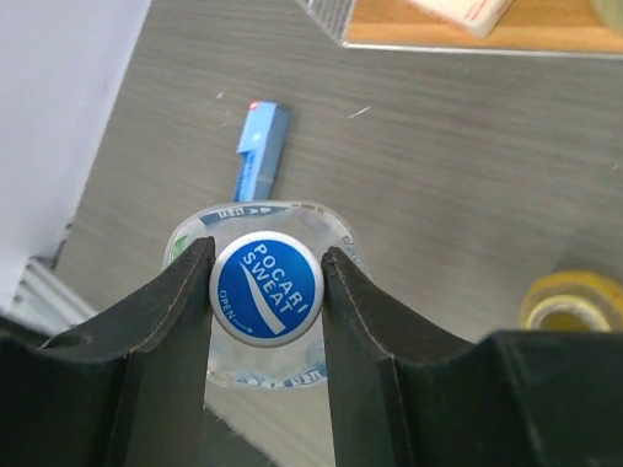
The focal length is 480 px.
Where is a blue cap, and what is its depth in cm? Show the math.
Location: (266, 279)
Edge pixels: (267, 231), (267, 347)
Apparent size = 347 − 231 = 116 px
True size ≈ 2.9 cm
Distance = focal length × true size / apparent size = 480 × 2.9 / 116 = 12.0 cm
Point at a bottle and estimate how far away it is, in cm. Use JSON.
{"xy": [270, 242], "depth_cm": 12.5}
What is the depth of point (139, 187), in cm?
69.3
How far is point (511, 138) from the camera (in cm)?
42.5
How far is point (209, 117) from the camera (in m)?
0.64
